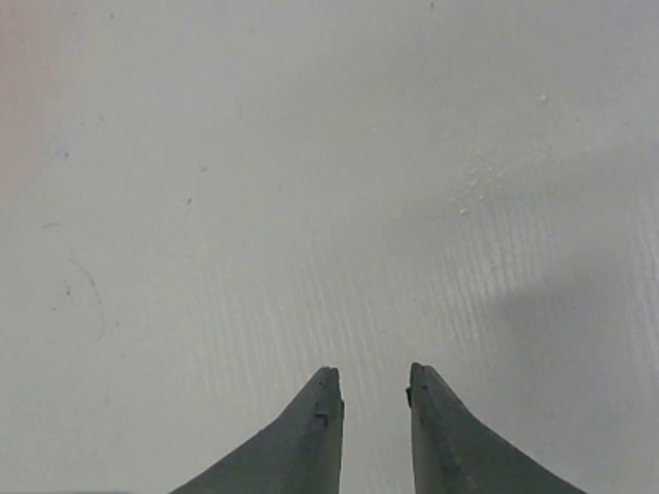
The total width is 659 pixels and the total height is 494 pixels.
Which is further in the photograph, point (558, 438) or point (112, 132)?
point (112, 132)

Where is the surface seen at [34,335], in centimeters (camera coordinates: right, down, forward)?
(-16.0, 4.8, 35.8)

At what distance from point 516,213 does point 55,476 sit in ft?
0.91

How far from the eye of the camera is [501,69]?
0.27 meters

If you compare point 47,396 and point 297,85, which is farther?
point 47,396

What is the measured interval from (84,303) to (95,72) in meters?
0.12

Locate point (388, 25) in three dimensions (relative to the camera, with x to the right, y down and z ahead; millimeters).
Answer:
(27, -98, 294)

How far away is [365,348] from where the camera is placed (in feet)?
0.95

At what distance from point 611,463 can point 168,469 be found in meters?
0.21

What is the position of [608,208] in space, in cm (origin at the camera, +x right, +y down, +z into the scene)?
(11.3, -1.6, 25.4)

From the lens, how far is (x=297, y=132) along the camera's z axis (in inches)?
12.07

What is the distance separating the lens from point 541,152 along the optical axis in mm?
265

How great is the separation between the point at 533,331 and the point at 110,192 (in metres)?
0.22

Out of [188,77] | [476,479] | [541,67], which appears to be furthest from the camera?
[188,77]

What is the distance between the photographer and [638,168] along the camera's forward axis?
0.824 ft

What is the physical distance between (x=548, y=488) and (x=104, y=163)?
12.31 inches

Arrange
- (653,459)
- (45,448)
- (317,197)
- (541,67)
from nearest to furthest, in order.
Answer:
(653,459) → (541,67) → (317,197) → (45,448)

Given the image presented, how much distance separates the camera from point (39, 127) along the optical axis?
362mm

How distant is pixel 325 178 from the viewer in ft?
0.98

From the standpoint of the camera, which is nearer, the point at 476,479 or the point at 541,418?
the point at 476,479

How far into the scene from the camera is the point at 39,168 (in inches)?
14.21

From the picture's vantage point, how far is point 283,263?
0.31 meters

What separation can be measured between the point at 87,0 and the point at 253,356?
206mm
